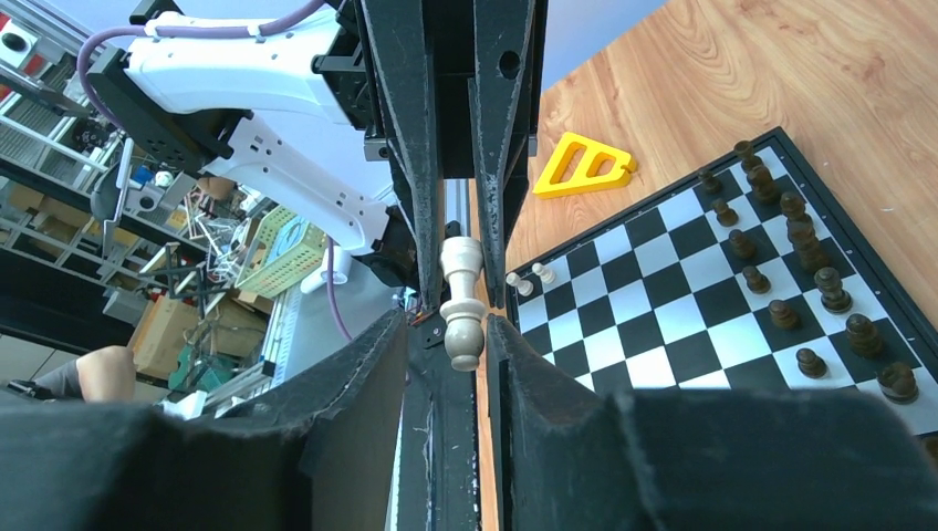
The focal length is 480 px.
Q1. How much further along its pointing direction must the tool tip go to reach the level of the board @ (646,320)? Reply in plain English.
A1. The board lies ahead of the gripper tips, along the gripper axis, by 5.9 inches.

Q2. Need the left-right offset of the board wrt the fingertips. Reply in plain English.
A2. The sideways correction needed to align the end effector with the board is 6.6 inches to the right.

